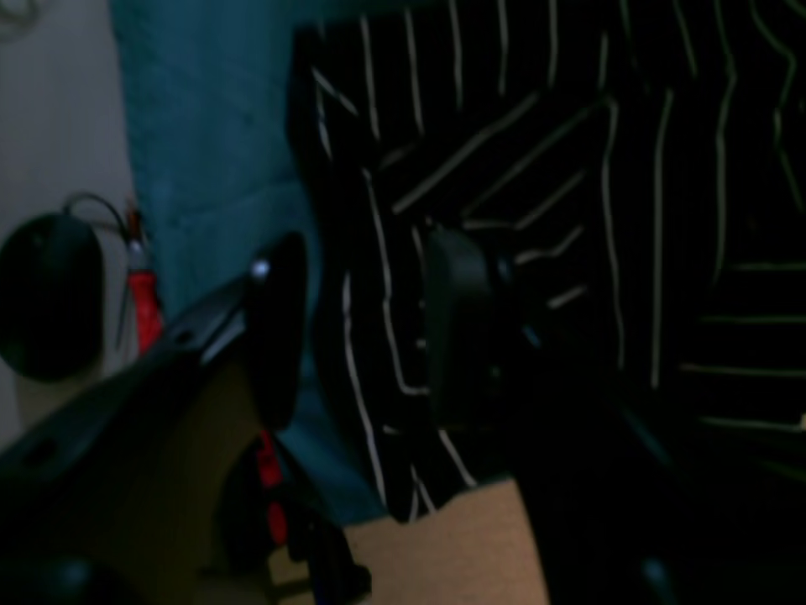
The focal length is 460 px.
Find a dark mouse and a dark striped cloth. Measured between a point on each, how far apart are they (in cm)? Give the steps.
Dark mouse: at (45, 284), depth ≈ 28.1 cm
Dark striped cloth: at (664, 135), depth ≈ 24.3 cm
Gap in the image plane ≈ 36.8 cm
Depth gap = 28.1 − 24.3 = 3.8 cm
Total distance = √(gap in the image plane² + depth gap²) = √(36.8² + 3.8²) = 37.0 cm
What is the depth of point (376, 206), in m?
0.272
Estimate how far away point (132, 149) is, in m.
0.309
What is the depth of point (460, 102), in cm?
25.9
